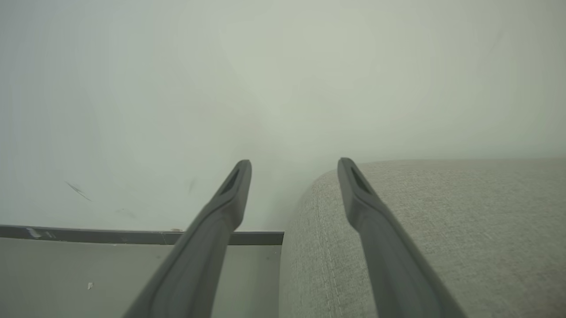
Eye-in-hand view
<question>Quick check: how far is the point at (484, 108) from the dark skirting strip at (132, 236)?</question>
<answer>roughly 767 mm</answer>
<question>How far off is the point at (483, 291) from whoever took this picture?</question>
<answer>roughly 121 mm</answer>
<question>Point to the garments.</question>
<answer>no garments visible</answer>
